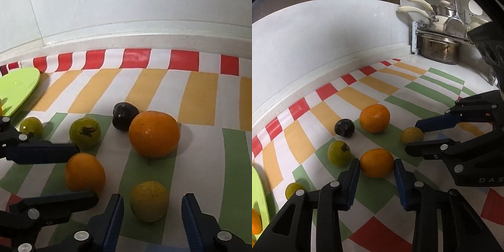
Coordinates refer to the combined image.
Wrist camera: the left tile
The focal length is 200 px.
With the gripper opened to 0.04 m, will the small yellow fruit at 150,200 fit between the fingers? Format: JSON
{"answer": true}
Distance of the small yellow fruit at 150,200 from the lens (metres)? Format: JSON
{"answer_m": 0.115}
